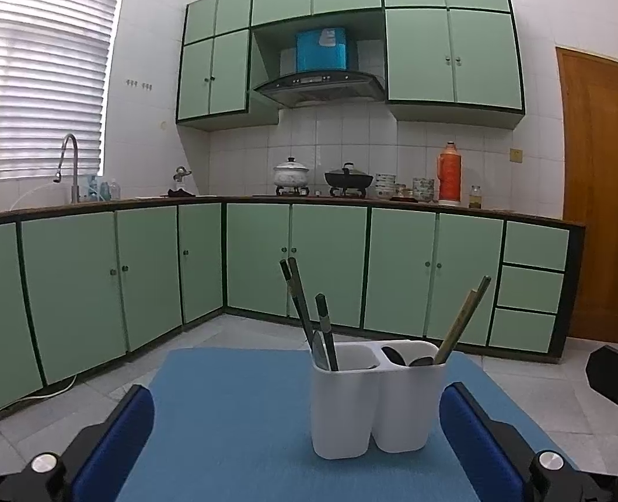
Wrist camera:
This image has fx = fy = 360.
[request] Please report the distance between the lens and pixel [243, 234].
[reply] The camera is separated from pixel [243, 234] by 2.22 metres.
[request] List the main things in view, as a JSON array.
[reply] ["utensil holder", "utensils", "blue surface", "cabinets", "range hood", "white pot", "black pan", "red flask", "faucet", "window blinds", "wooden door", "gripper fingers"]
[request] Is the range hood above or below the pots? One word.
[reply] Above
[request] Work out how far pixel [98, 420] is from the camera's viewpoint.
[reply] Pixel [98, 420] appears at a camera distance of 1.06 metres.
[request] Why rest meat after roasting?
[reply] So it keeps its juices
[request] Which has the lower depth value, the white two-compartment utensil holder at pixel [376, 404] or pixel [156, 132]?
[reply] Of the two, the white two-compartment utensil holder at pixel [376, 404] and pixel [156, 132], the one nearest the camera is the white two-compartment utensil holder at pixel [376, 404].
[request] Given 1.3 metres, is pixel [426, 45] nearer the camera than that? (Y/N)
[reply] N.
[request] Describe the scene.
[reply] This is a kitchen with pale green cabinets, white wall tiles and a dark range hood. In the foreground, a white holder with utensils stands on a blue surface. Two dark blue gripper fingers show at the bottom edge.
